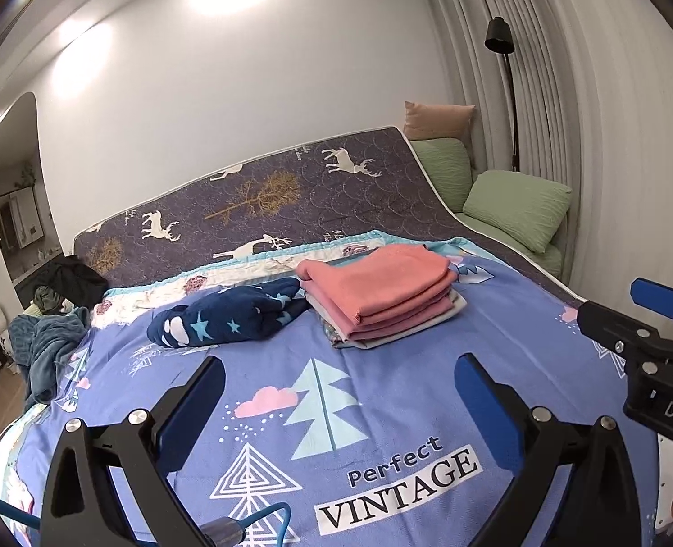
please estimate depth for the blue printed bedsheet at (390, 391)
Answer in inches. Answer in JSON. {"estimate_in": 12.4}
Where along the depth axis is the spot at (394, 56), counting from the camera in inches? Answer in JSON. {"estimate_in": 47.6}
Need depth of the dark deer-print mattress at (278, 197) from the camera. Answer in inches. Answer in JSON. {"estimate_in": 45.9}
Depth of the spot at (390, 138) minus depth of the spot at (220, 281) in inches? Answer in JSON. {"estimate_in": 15.8}
